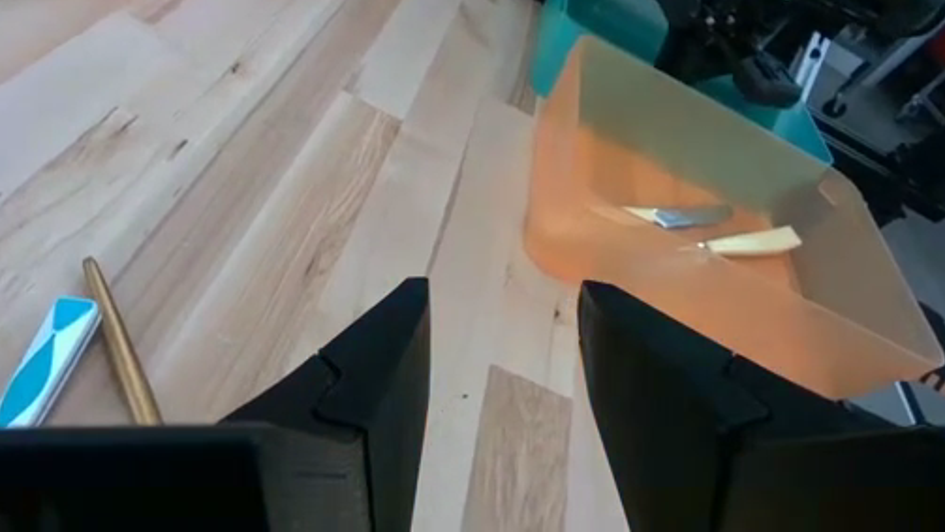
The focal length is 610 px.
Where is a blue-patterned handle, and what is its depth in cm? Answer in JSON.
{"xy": [74, 318], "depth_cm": 21.3}
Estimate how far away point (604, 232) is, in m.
0.328
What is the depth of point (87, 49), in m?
0.315
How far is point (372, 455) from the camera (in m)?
0.062
